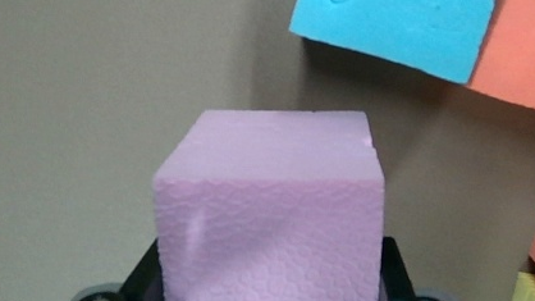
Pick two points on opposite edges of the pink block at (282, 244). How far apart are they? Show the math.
True span ≈ 5.7 cm
Edge pixels: (159, 243), (381, 245)
Span in the image = √((381 - 159)² + (245 - 243)²) = 222 px
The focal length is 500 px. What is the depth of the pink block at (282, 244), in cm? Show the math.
Depth = focal length · true span / span in the image = 500 · 5.7 / 222 = 12.8 cm
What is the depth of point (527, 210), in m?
0.217
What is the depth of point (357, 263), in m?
0.127
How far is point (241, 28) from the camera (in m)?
0.215
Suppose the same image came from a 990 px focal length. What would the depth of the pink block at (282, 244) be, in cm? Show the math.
Depth = focal length · true span / span in the image = 990 · 5.7 / 222 = 25.4 cm
